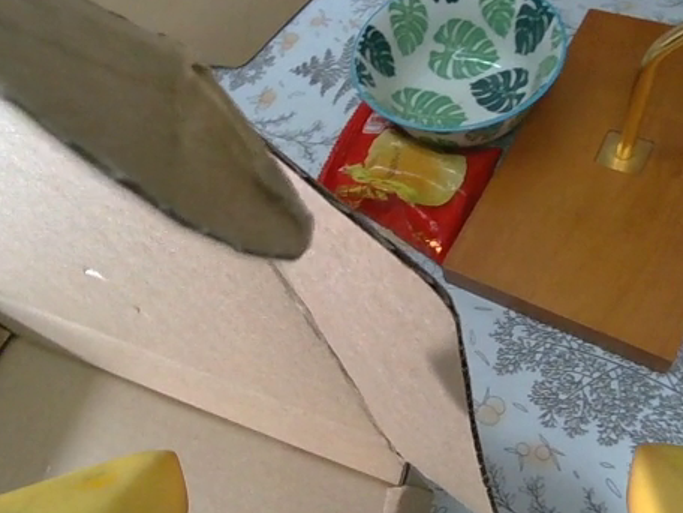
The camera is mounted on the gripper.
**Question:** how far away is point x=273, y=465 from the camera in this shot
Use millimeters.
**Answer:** Approximately 273 millimeters.

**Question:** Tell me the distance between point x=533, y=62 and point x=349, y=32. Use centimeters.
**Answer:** Approximately 15.5 centimeters.

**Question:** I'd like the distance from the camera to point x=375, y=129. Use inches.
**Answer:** Approximately 13.8 inches.

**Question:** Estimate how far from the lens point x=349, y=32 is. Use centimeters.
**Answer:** Approximately 43.7 centimeters.

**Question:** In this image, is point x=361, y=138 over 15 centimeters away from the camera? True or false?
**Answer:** True.

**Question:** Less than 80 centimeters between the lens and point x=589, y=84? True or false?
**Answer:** True.

